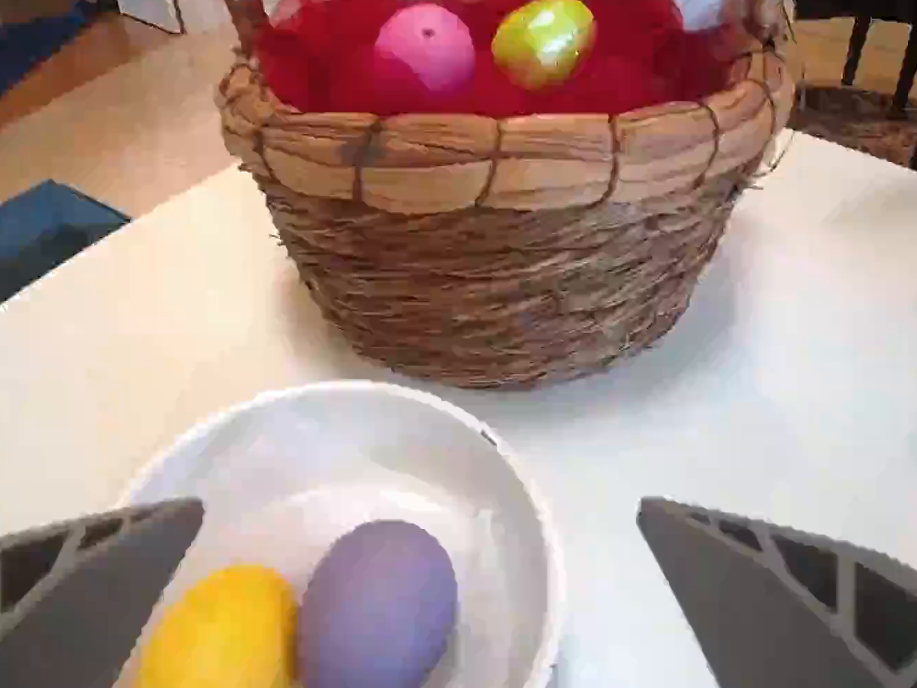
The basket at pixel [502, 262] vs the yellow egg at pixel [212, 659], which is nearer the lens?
yellow egg
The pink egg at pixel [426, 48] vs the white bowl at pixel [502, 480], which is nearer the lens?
white bowl
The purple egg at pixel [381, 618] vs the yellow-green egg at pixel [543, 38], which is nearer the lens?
purple egg
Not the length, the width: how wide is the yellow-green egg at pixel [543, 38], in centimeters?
4.1
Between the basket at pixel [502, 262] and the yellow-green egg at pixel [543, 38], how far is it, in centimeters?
9.4
